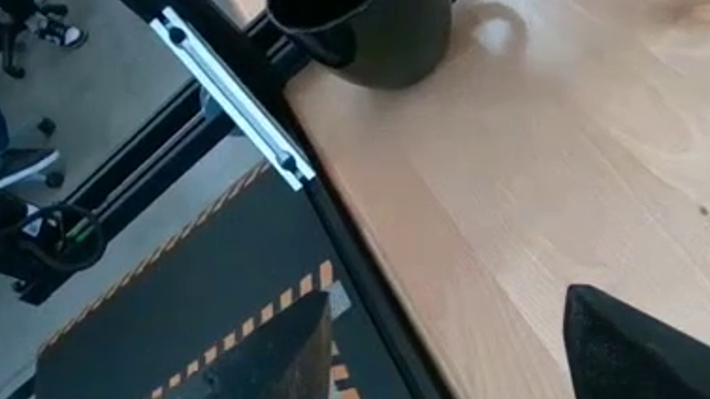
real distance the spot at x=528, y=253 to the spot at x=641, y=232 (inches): 2.2
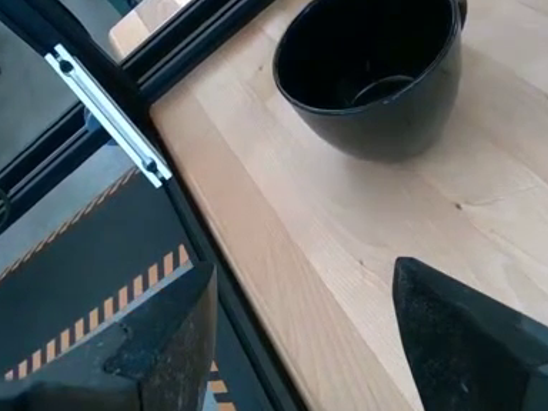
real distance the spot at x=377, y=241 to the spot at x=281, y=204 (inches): 3.2
